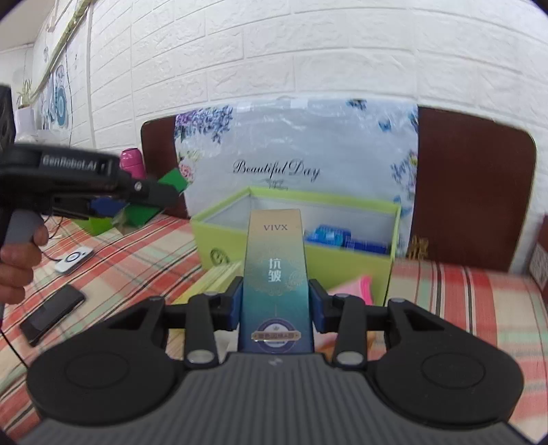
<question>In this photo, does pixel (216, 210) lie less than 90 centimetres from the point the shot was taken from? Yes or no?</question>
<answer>yes</answer>
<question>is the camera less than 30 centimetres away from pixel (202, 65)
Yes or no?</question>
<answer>no</answer>
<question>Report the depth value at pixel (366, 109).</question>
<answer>Close to 33.0 centimetres.</answer>
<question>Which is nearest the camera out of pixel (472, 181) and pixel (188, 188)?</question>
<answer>Pixel (472, 181) is closer to the camera.</answer>
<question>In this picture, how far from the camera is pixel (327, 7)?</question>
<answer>29.8 centimetres.</answer>
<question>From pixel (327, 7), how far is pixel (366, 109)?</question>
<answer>Looks like 19.4 centimetres.</answer>
